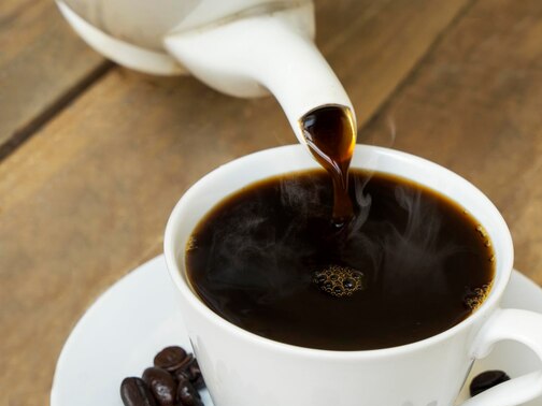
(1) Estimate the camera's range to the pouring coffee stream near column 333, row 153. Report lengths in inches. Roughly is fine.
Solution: 13 inches.
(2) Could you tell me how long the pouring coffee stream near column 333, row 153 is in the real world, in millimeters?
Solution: 29 millimeters.
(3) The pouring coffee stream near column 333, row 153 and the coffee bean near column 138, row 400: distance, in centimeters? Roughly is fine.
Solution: 8 centimeters.
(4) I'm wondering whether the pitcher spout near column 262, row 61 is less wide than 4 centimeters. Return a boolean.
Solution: True
